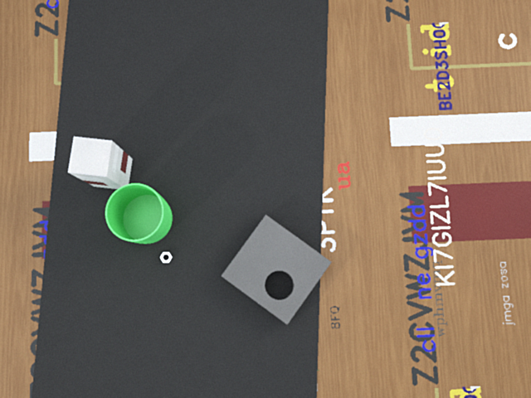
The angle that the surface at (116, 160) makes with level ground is 90°.
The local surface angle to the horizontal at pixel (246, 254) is 0°.
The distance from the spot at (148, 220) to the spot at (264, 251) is 11.8cm.
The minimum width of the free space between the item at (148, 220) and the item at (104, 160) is 0.9cm.
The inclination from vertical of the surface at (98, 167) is 90°.
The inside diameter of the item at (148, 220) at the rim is 4.9cm.
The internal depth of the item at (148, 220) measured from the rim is 5.4cm.
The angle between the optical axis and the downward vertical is 8°.
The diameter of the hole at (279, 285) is 2.7cm.
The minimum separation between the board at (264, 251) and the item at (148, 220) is 6.8cm.
